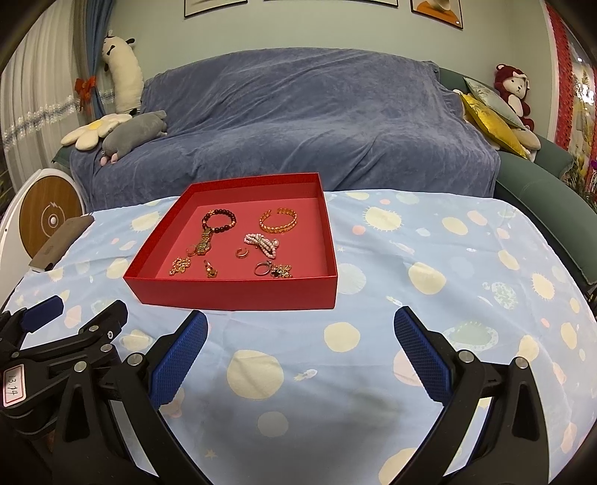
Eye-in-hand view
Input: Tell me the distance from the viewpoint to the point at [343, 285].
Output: 0.257 metres
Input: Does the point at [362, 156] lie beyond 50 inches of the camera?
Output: no
